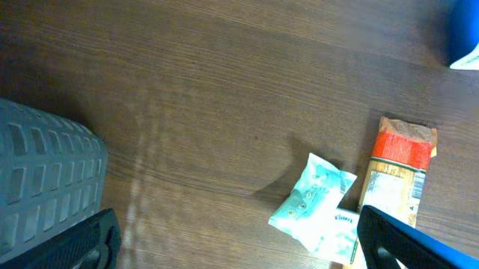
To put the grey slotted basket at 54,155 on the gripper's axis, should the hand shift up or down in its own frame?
Down
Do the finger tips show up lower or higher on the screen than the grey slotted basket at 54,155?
Lower
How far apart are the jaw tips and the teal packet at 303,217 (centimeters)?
26.9 centimeters
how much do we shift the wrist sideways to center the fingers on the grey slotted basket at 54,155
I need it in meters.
Left: 0.173 meters
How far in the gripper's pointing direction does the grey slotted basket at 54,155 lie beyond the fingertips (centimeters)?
12.2 centimeters
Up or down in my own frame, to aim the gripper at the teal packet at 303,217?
Down
